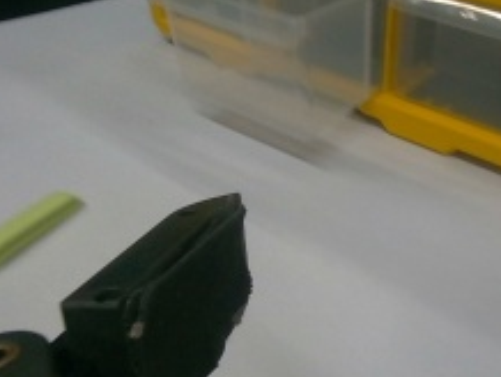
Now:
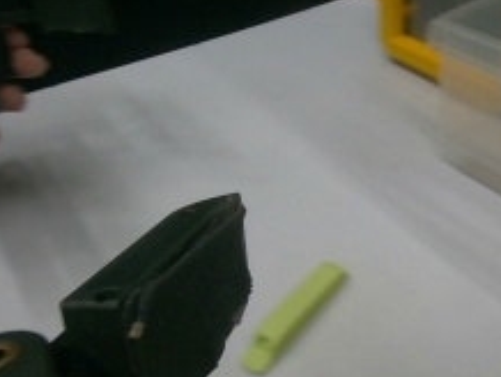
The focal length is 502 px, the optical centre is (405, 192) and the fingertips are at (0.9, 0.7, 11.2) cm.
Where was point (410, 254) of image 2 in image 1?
[148, 182]
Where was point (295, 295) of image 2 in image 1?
[17, 217]
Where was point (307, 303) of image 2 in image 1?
[27, 221]
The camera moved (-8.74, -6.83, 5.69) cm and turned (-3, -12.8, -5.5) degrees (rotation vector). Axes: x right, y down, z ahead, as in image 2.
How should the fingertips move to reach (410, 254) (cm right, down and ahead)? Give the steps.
In image 1: (148, 182)
Lens distortion: small
Without the rotation = (148, 182) rotated by (3, 12.8, 5.5) degrees = (279, 140)
Disparity in x = 279 - 410 = -131 px
Pixels from centre = 279 - 405 = -126 px
Depth = (focal length * move right - pixels from centre * move ahead) / disparity = (502 * (-8.74) - (-126) * 5.69) / (-131) = (-4387.48 - (-716.94)) / (-131) = -3670.54 / (-131) = 28.0 cm
Right of the camera = (x - centre x) * depth / focal length = (410 - 405) * 28.0 / 502 = 0.3 cm
Down from the camera = (y - centre y) * depth / focal length = (254 - 192) * 28.0 / 502 = 3.5 cm
From the fingertips = (right, down, depth) - fingertips = (0.3, 3.5, 28.0) - (0.9, 0.7, 11.2) = (-0.6, 2.8, 16.8) cm
Between the fingers? no
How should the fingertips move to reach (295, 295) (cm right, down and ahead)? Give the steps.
In image 1: (17, 217)
Lens distortion: small
Without the rotation = (17, 217) rotated by (3, 12.8, 5.5) degrees = (172, 162)
Disparity in y = 162 - 295 = -133 px
Pixels from centre = 162 - 192 = -30 px
Depth = (focal length * move down - pixels from centre * move ahead) / disparity = (502 * (-6.83) - (-30) * 5.69) / (-133) = (-3428.66 - (-170.7)) / (-133) = -3257.96 / (-133) = 24.5 cm
Right of the camera = (x - centre x) * depth / focal length = (295 - 405) * 24.5 / 502 = -5.4 cm
Down from the camera = (y - centre y) * depth / focal length = (295 - 192) * 24.5 / 502 = 5.0 cm
From the fingertips = (right, down, depth) - fingertips = (-5.4, 5.0, 24.5) - (0.9, 0.7, 11.2) = (-6.3, 4.3, 13.3) cm
Between the fingers? no
